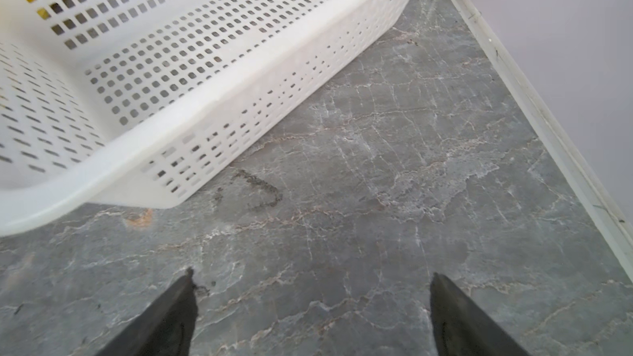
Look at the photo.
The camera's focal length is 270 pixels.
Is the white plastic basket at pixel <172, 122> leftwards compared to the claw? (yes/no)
Yes.
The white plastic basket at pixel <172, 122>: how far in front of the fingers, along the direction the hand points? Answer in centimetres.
Roughly 3.6 cm.
